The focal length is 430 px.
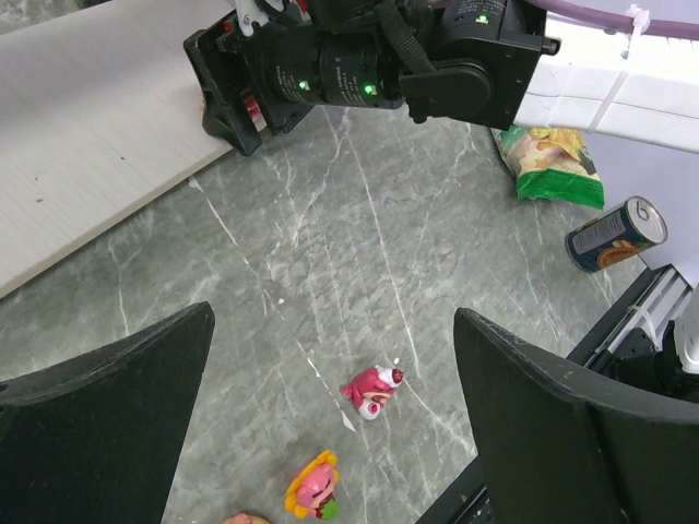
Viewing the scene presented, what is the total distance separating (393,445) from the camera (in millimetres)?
434

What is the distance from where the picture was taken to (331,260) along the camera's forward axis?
49.3 centimetres

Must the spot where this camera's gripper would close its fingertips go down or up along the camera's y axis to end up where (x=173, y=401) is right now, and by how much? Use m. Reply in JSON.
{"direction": "down", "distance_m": 0.020}

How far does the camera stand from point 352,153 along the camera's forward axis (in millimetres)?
570

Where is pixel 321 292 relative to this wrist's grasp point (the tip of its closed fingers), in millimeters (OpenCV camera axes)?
(-23, 12, 323)

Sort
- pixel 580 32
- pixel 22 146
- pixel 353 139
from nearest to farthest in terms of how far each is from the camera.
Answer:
1. pixel 580 32
2. pixel 22 146
3. pixel 353 139

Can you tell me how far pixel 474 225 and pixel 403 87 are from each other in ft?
1.21

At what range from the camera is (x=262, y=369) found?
415 mm

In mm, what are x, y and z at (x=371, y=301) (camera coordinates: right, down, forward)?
(27, 42, 491)

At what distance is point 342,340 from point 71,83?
357 mm

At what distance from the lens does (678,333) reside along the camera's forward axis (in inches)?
18.32

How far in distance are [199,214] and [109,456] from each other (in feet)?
1.29

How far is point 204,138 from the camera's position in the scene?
418 mm

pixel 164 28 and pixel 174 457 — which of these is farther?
pixel 164 28

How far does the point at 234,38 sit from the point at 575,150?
0.52 m

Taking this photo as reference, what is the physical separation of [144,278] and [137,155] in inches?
4.52

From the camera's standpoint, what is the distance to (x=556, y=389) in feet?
0.26

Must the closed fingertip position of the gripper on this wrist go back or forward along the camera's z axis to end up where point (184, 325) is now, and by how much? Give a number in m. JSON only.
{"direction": "back", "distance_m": 0.024}

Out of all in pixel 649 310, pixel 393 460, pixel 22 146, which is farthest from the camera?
pixel 649 310

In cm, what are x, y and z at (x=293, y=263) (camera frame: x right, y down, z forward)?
(-6.0, -0.1, 47.3)

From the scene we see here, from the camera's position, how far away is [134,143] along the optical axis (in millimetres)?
388

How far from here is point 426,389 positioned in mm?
473

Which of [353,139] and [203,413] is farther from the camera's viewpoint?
[353,139]

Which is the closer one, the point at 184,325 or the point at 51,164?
the point at 184,325

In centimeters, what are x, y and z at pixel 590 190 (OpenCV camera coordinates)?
(36.6, -11.2, 64.0)

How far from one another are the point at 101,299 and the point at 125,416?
1.121 ft

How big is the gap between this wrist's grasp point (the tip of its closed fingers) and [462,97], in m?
0.18
